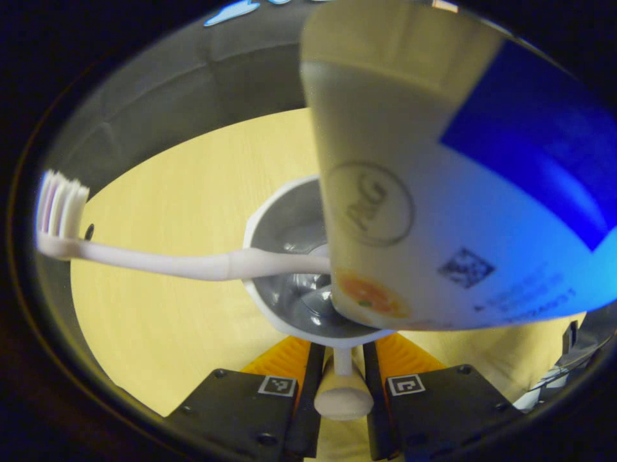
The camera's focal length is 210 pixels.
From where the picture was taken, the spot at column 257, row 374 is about 0.068 metres away.
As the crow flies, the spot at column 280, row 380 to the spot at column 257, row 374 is 0.011 metres.
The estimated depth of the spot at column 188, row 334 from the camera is 0.187 metres.
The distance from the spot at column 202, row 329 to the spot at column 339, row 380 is 0.190 metres.
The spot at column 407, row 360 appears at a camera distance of 0.073 metres.
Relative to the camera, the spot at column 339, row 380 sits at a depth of 0.066 metres.
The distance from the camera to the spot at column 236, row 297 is 0.199 metres.
